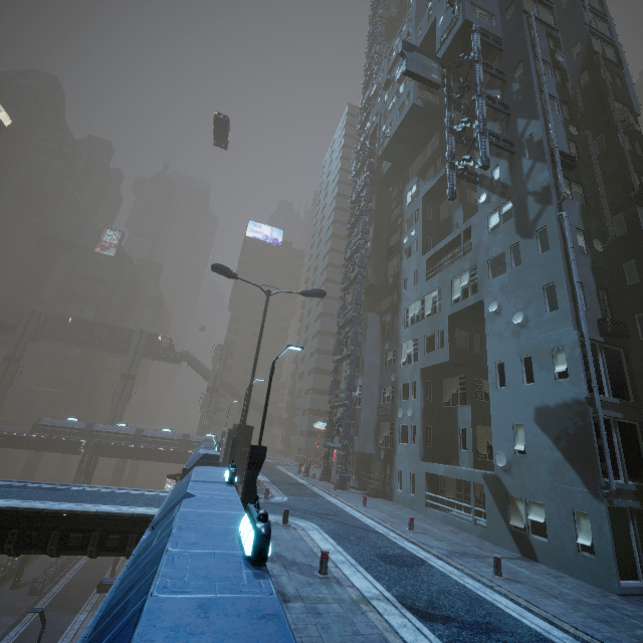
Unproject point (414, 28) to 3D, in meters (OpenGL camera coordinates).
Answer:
(8.58, 27.03, -29.67)

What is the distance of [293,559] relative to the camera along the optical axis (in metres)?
9.81

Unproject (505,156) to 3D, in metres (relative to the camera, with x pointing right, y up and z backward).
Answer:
(10.82, 9.70, -18.88)

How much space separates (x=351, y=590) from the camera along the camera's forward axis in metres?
8.16

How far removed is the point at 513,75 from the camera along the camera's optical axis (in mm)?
19703

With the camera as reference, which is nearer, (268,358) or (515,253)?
(515,253)

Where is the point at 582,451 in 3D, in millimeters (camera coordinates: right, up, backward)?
(9522, -4752, -11742)

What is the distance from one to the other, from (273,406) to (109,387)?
1541 inches

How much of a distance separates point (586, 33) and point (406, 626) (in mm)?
35154

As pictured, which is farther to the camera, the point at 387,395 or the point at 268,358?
the point at 268,358

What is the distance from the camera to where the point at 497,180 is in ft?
63.3

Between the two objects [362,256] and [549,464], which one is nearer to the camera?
[549,464]

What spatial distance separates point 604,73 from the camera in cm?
2067

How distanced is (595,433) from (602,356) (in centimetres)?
343

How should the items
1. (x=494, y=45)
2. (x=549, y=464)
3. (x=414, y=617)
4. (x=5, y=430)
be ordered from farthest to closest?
1. (x=5, y=430)
2. (x=494, y=45)
3. (x=549, y=464)
4. (x=414, y=617)

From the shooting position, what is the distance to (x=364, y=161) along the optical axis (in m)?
38.2

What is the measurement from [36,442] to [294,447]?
3311cm

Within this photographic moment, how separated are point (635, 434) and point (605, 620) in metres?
7.39

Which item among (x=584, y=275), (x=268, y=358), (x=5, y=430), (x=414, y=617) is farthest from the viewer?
(x=268, y=358)

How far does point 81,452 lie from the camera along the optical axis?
4209 cm

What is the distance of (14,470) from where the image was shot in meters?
74.7

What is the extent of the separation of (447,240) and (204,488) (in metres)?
21.2

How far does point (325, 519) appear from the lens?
15.1 metres
